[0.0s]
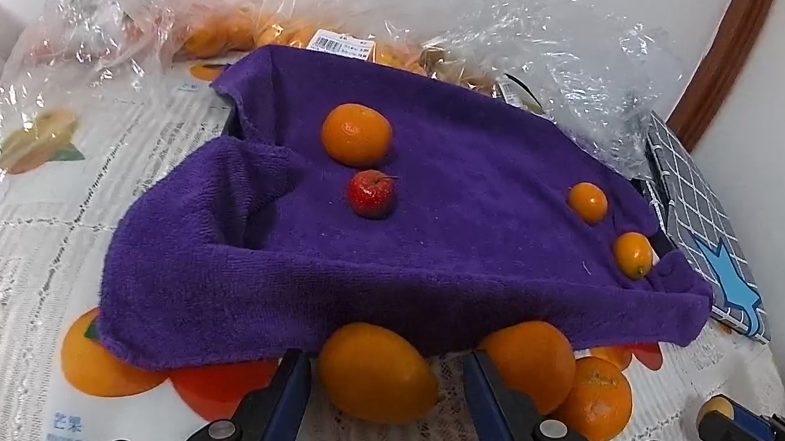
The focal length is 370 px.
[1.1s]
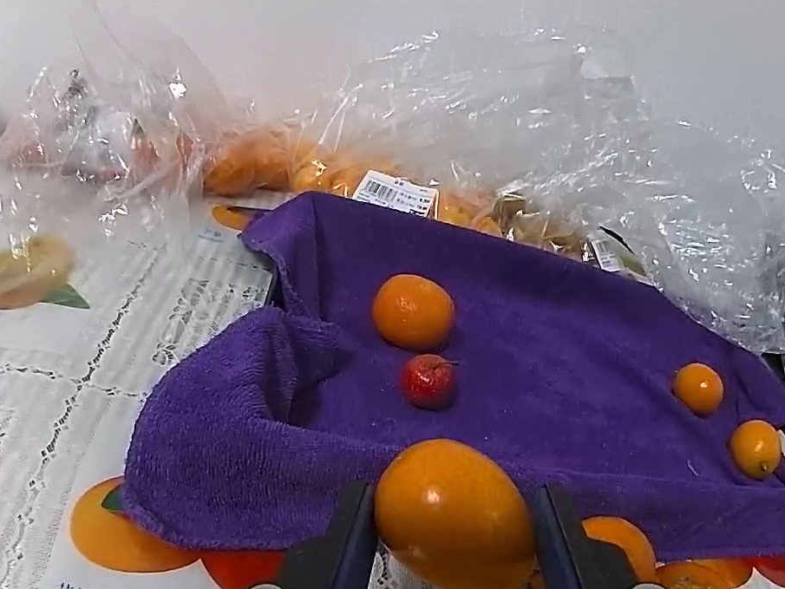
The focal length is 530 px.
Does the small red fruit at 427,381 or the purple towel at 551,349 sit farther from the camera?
purple towel
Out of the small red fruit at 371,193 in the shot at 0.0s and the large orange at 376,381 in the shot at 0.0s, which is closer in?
large orange
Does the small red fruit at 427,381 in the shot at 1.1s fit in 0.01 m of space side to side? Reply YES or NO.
NO
